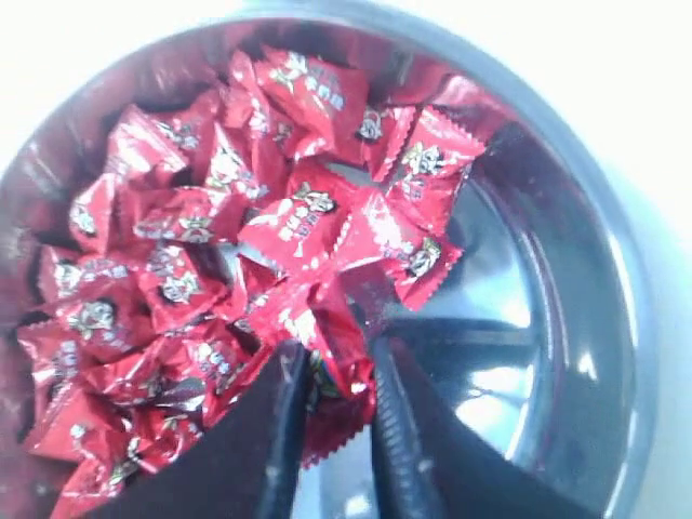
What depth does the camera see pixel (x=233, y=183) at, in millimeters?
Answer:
183 mm.
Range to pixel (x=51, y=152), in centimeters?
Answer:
19.4 cm.
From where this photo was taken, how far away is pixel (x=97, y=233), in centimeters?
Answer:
18.3 cm.
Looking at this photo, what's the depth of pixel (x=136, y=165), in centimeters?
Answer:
18.3 cm.
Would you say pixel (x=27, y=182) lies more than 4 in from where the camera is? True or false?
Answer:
True.
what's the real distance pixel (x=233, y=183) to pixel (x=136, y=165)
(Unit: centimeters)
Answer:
3.3 cm.
